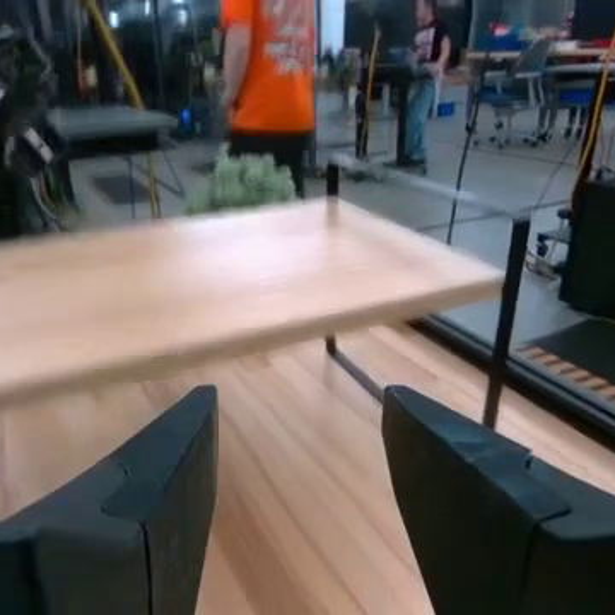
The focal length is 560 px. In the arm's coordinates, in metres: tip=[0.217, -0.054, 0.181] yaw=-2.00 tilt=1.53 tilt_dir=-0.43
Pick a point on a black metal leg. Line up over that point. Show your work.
Black metal leg: at (520, 229)
Where the gripper would land: (313, 604)
Offset right in the image ~ 0.126 m
Offset up in the image ~ 0.190 m
Image right, in the arm's axes = (cos(yaw), sin(yaw)) = (cos(-2.00), sin(-2.00)) = (-0.416, -0.909)
Image up, in the arm's axes = (-sin(yaw), cos(yaw)) = (0.909, -0.416)
Move = offset right * image right + offset up * image up = 0.126 * (-0.416, -0.909) + 0.190 * (0.909, -0.416) = (0.120, -0.194) m
Goal = tip + move = (0.217, -0.054) + (0.120, -0.194) = (0.337, -0.248) m
Length of the move = sqrt(0.120**2 + (-0.194)**2) = 0.228 m
Lined up before moving (within 0.02 m)? 0.228 >= 0.02, so no
